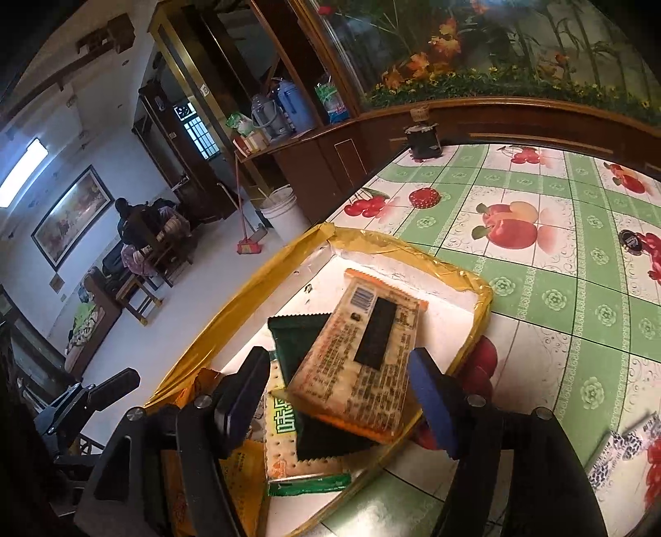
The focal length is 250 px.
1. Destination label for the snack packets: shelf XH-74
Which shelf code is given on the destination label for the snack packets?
Shelf XH-74.
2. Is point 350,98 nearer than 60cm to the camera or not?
No.
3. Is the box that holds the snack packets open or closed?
The box is open at the top.
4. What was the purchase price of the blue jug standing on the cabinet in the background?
The photo cannot show that.
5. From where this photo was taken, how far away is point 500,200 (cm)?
Relative to the camera, point 500,200 sits at a depth of 24.9cm.
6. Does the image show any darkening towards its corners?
Yes, the corners of the image are noticeably dark.
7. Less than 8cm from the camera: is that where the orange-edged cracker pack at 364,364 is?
No.
